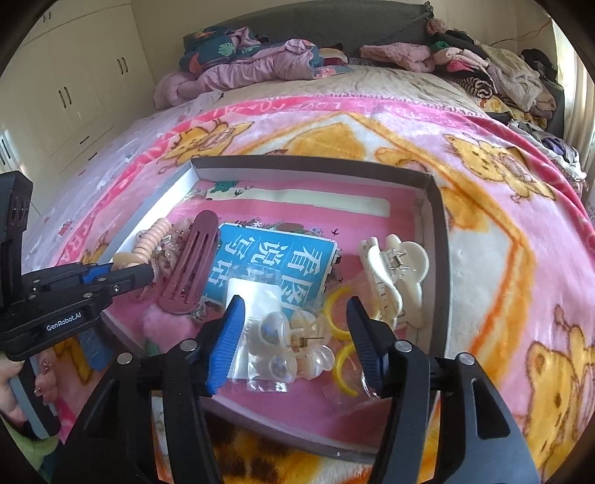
> Identify whichever of the pearl hair clip at (294, 350) and the pink cartoon blanket at (483, 209) lies farther from the camera.
The pink cartoon blanket.
> Quick one: depth of the spot at pixel (283, 240)?
20 cm.
> Which is nearer to the camera, would you say: the spot at pixel (250, 97) or the spot at pixel (349, 119)?
The spot at pixel (349, 119).
> Depth estimate for the spot at pixel (233, 107), please.
52 cm.
> The spot at pixel (434, 204) — depth?
17 cm.
> In this image, which is closer: the spot at pixel (128, 112) or the spot at pixel (174, 365)?
The spot at pixel (174, 365).
> Please compute the straight-line distance between the pearl hair clip at (294, 350) and the pink cartoon blanket at (483, 209).
25 cm.
> How distant is the spot at pixel (233, 107) from the spot at pixel (349, 119)?
33 cm.
